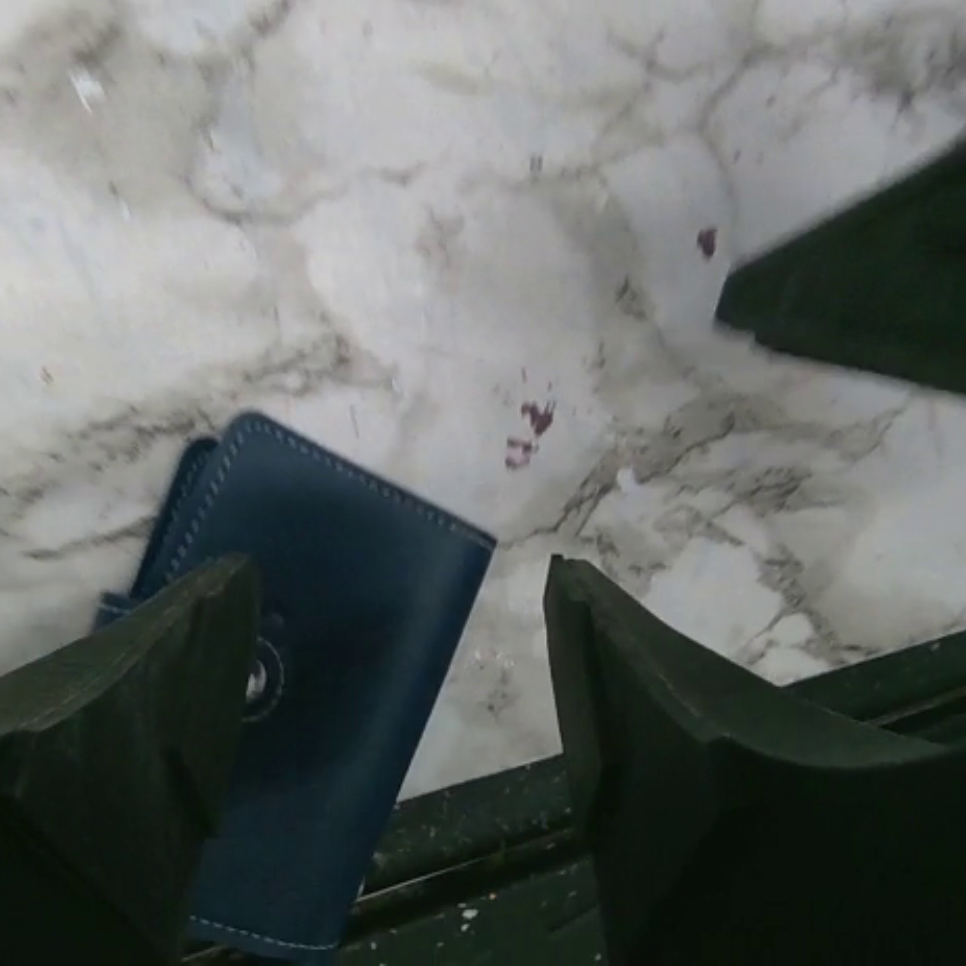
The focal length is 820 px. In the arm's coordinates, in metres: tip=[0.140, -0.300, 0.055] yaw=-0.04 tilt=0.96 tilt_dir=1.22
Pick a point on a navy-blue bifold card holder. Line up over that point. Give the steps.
Navy-blue bifold card holder: at (372, 574)
Spot straight below the gripper: (342, 563)
Gap right in the image ≈ 0.007 m
Gap up in the image ≈ -0.003 m
Image right, in the arm's axes = (cos(yaw), sin(yaw)) = (cos(-0.04), sin(-0.04)) = (0.999, -0.040)
Image up, in the arm's axes = (-sin(yaw), cos(yaw)) = (0.040, 0.999)
Move = gap right × image right + gap up × image up = 0.007 × (0.999, -0.040) + (-0.003) × (0.040, 0.999) = (0.007, -0.003) m
New position = tip + move = (0.140, -0.300) + (0.007, -0.003) = (0.147, -0.303) m
Length of the move = √(0.007² + (-0.003)²) = 0.008 m
Lined up before moving (within 0.02 m)? 0.008 < 0.02, so yes
